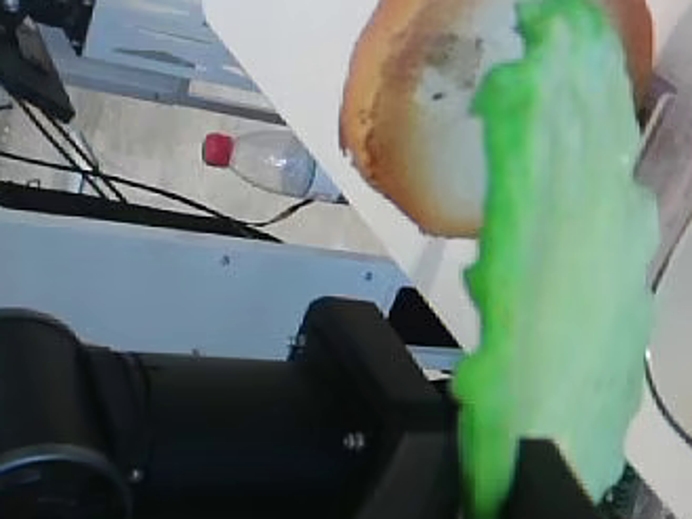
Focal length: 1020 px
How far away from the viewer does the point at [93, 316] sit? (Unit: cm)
93.8 centimetres
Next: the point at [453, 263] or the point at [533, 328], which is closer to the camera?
the point at [533, 328]
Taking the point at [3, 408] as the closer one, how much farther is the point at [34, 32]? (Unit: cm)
82.1 centimetres
